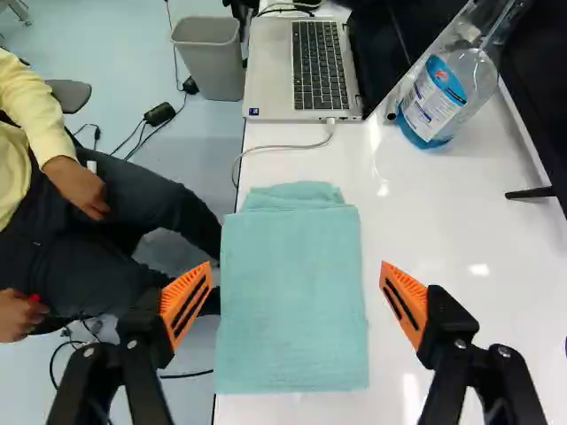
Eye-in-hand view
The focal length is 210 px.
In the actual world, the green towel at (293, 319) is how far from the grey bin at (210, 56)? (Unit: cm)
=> Roughly 143.7 cm.
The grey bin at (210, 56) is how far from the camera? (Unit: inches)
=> Roughly 45.5 in.
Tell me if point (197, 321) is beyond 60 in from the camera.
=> No.
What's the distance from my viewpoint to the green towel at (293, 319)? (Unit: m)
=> Roughly 0.267 m.
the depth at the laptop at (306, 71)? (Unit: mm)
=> Roughly 427 mm.
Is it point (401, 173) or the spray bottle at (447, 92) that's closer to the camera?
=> The spray bottle at (447, 92).
